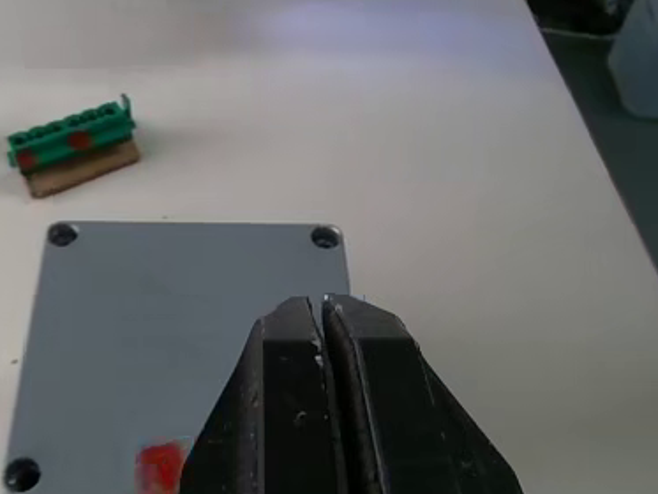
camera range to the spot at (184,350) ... 16 cm
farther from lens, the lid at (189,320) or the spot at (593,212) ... The spot at (593,212)
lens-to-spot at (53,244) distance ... 17 cm
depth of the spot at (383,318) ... 8 cm
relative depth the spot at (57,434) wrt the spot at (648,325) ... -11 cm
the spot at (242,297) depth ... 17 cm
